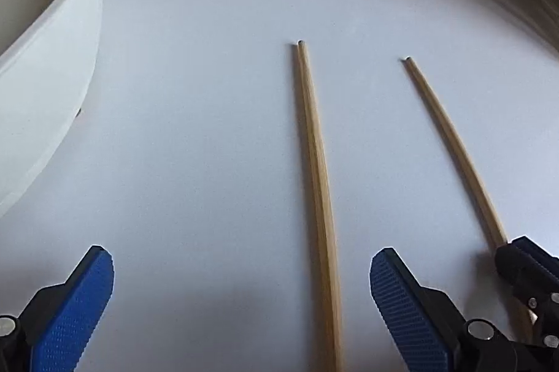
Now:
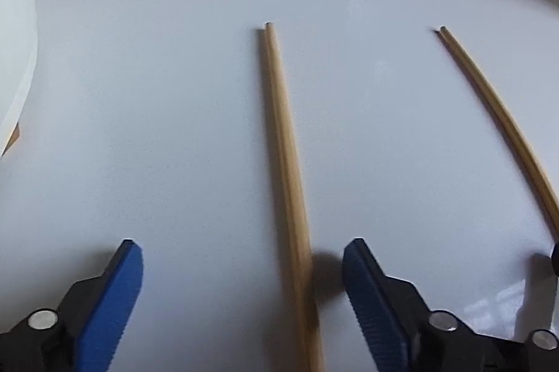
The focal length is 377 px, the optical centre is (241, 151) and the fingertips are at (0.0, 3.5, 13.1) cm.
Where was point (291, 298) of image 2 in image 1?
[319, 295]
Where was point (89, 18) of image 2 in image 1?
[138, 17]
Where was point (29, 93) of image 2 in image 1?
[84, 98]
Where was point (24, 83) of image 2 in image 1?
[82, 93]
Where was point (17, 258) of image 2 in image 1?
[47, 248]
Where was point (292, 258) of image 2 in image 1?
[320, 259]
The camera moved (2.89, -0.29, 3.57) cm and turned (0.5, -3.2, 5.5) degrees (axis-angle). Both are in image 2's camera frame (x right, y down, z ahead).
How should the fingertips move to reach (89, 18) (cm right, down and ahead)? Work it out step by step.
Same point in image 1: (138, 17)
Lens distortion: too large to triangulate
Depth by eye ~ 20.3 cm
Right of the camera ~ -9.2 cm
Down from the camera ~ -8.0 cm
Offset = (right, down, depth) - fingertips = (-9.2, -8.0, 20.3) - (0.0, 3.5, 13.1) = (-9.2, -11.5, 7.2) cm
Between the fingers? no
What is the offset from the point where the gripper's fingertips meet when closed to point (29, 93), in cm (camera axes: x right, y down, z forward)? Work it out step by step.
Same point in image 1: (84, 98)
Lens distortion: too large to triangulate
Depth by eye ~ 17.0 cm
Right of the camera ~ -10.9 cm
Down from the camera ~ -3.0 cm
Offset = (right, down, depth) - fingertips = (-10.9, -3.0, 17.0) - (0.0, 3.5, 13.1) = (-10.9, -6.5, 3.9) cm
Between the fingers? no
